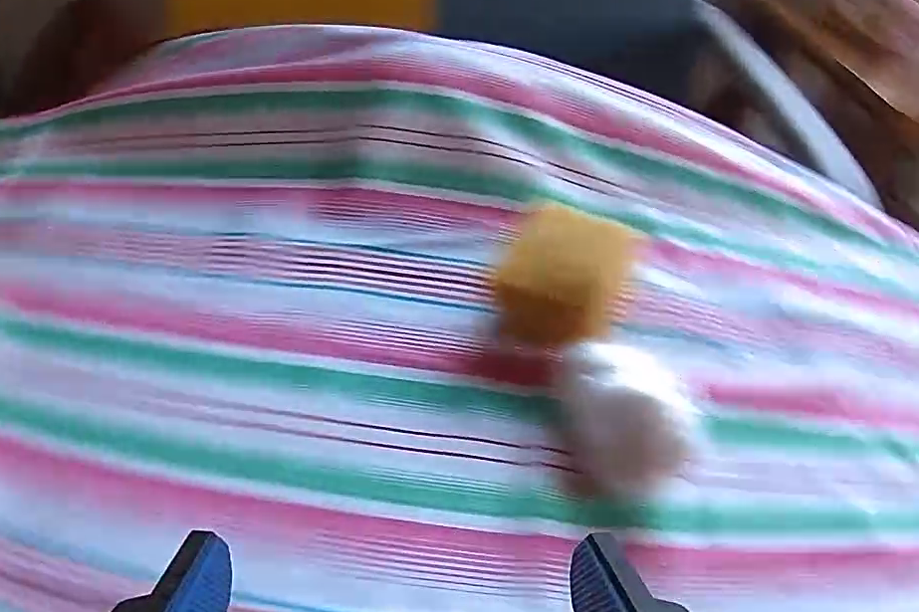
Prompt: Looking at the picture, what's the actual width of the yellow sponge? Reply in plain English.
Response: My estimate is 5.4cm.

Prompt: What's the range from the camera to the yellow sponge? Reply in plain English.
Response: I'd say 25.7cm.

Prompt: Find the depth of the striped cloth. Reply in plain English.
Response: It's roughly 28.6cm from the lens.

